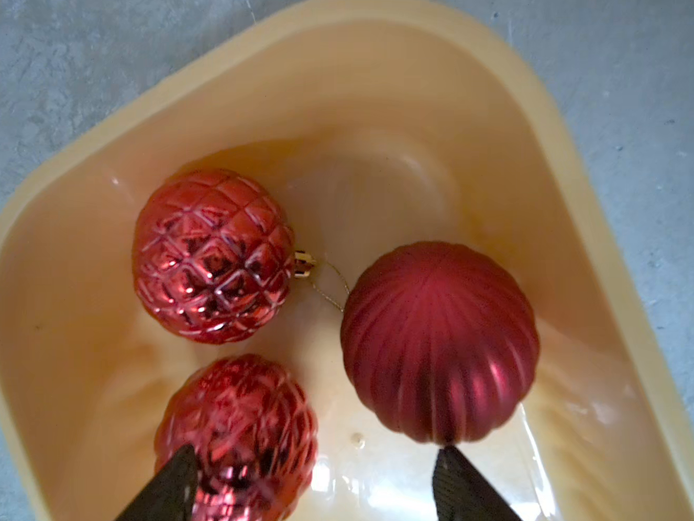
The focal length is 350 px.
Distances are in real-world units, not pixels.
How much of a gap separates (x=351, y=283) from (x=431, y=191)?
0.046 m

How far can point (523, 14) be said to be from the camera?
0.137m

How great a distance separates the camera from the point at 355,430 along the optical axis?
0.150m

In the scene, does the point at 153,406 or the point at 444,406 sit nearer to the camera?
the point at 444,406

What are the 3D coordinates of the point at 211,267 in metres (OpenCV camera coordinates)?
(-0.040, 0.002, 0.101)

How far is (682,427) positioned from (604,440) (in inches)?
1.15

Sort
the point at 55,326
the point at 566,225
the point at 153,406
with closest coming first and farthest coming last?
the point at 566,225 → the point at 55,326 → the point at 153,406

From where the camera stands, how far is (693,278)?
13.6 cm

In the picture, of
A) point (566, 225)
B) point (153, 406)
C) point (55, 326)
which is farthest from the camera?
point (153, 406)

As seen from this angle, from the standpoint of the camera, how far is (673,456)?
0.078m

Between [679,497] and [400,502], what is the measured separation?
98 millimetres

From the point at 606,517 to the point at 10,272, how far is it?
20.2cm

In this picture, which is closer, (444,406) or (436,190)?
(444,406)

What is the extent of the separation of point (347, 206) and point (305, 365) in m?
0.066

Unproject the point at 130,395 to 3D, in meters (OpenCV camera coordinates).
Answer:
(-0.087, 0.051, 0.133)

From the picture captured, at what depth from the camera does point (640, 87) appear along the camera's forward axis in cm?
13.5

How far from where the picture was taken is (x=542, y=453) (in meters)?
0.143

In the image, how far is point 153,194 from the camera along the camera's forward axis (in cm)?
11.1

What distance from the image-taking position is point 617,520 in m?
0.116

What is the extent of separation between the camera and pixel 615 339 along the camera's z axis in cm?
8.0

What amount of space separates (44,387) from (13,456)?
0.019 m

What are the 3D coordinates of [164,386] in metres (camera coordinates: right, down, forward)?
(-0.081, 0.052, 0.148)

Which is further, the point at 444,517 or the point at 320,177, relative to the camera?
the point at 320,177
